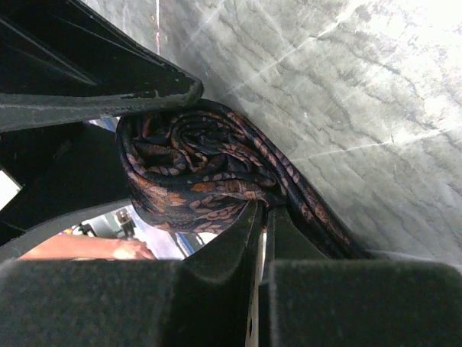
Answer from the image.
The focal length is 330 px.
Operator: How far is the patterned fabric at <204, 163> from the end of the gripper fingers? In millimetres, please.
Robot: 34mm
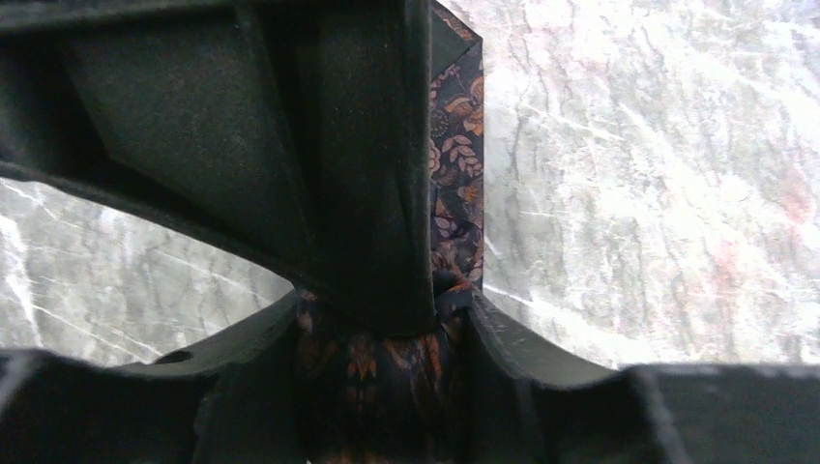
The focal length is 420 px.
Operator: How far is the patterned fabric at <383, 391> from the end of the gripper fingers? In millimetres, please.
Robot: 52mm
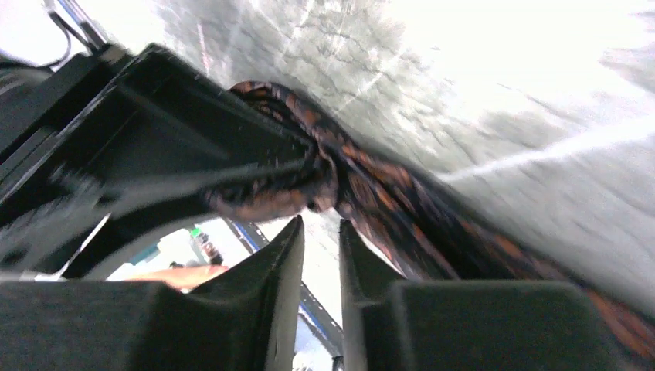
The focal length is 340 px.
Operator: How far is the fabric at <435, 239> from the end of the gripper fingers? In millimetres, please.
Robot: 49mm
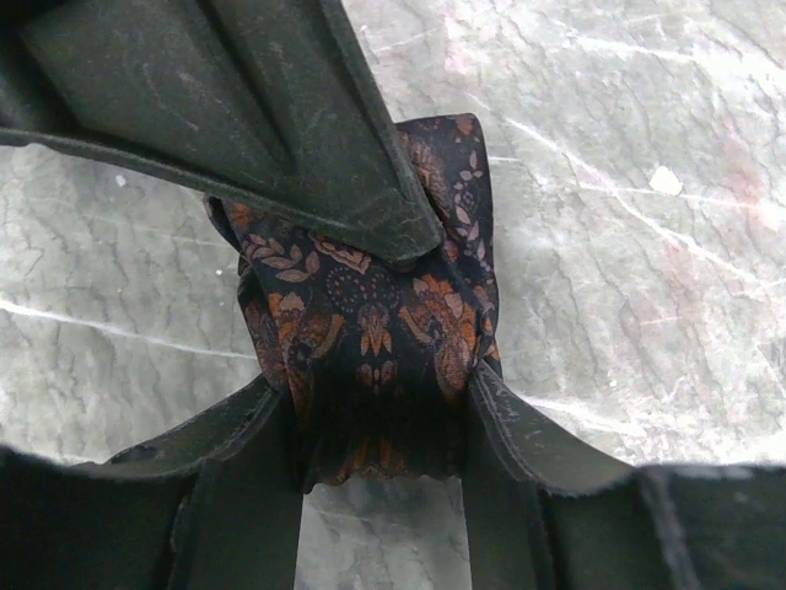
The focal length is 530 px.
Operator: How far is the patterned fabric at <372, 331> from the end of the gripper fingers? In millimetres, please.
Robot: 32mm
